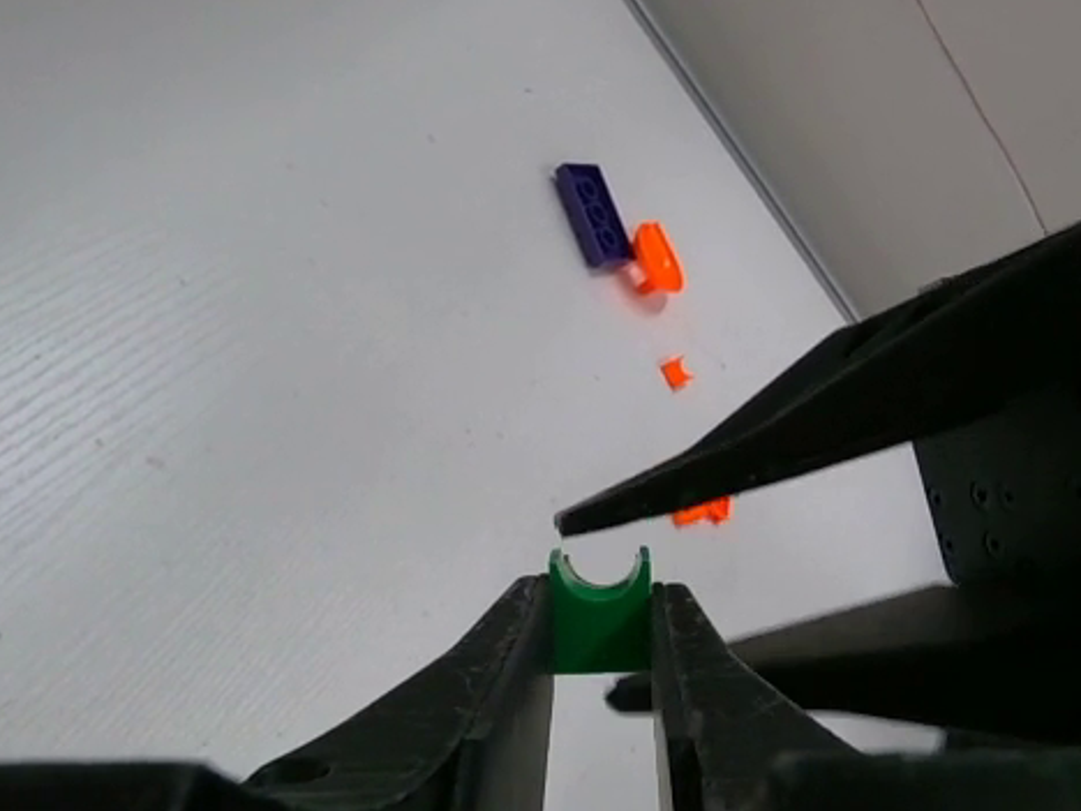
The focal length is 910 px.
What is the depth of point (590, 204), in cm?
53.7
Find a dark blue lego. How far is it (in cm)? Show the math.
Location: (590, 209)
Edges: (573, 165), (614, 266)
Span in the image = √((614 − 573)² + (266 − 165)²) = 109 px
True span ≈ 6.6 cm
Depth = focal length × true span ÷ span in the image = 910 × 6.6 ÷ 109 = 55.1 cm
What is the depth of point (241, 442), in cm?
35.7
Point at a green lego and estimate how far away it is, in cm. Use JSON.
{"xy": [599, 625], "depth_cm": 14.1}
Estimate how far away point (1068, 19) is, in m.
0.623
